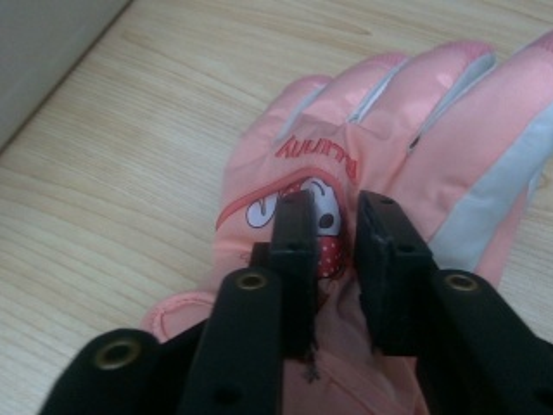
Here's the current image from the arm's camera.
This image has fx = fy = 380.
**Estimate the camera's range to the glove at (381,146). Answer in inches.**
5.0 inches.

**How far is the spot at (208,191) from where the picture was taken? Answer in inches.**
7.5 inches.

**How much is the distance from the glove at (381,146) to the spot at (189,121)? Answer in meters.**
0.119 meters.

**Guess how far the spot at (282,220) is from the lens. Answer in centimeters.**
8.8 centimeters.

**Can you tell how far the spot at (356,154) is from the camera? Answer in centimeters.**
12.7 centimeters.

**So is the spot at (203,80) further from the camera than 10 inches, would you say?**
No.

